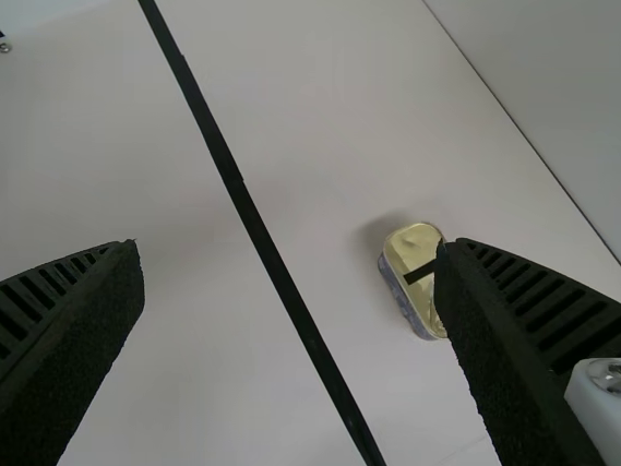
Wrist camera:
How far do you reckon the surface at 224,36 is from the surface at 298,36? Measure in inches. About 3.5 inches.
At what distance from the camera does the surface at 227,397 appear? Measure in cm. About 37.6 centimetres.
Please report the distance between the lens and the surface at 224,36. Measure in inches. About 19.8 inches.
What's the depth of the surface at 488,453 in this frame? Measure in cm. About 36.7 centimetres.
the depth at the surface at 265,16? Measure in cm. About 51.3 centimetres.
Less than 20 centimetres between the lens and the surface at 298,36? No.
